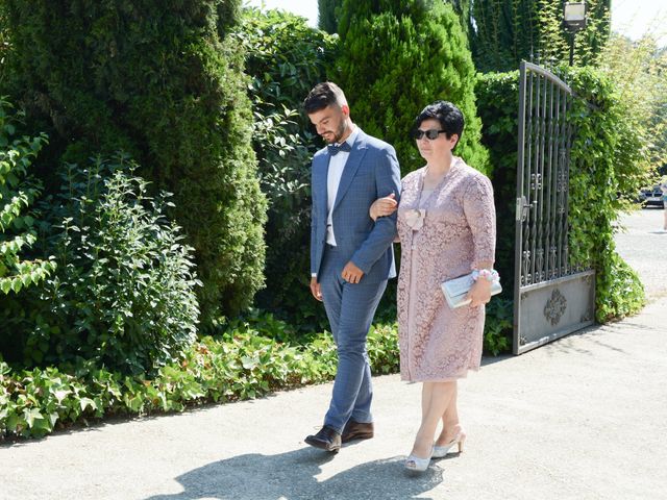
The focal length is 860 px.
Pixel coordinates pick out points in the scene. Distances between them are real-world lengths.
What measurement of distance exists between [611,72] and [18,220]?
7.22 m

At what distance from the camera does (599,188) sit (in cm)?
851

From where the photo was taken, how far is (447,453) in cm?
438

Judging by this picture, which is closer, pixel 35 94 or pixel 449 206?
pixel 449 206

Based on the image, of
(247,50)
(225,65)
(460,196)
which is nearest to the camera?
(460,196)

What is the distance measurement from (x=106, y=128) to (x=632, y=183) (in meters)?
6.07

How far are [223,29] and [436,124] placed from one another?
8.87ft

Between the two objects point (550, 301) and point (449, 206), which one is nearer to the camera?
point (449, 206)

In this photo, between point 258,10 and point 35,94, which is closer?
point 35,94

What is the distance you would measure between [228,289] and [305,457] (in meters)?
2.31

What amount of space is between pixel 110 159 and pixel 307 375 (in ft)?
6.49

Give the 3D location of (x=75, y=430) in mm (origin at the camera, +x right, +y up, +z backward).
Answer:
(-1418, -994, -4746)

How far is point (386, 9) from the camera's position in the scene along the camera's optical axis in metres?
7.44

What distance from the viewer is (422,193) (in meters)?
4.19

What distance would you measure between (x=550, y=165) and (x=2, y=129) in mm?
4622

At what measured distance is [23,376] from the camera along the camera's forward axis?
16.1 feet

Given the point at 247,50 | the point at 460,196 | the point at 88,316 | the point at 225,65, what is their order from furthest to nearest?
the point at 247,50
the point at 225,65
the point at 88,316
the point at 460,196

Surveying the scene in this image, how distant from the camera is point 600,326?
8.53 m

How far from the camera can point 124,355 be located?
5.17m

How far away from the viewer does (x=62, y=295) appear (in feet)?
16.7

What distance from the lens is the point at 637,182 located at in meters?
9.62

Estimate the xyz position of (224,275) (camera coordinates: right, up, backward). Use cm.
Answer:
(-77, -18, -610)

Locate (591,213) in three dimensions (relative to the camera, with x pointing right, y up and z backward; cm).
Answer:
(251, 36, -841)
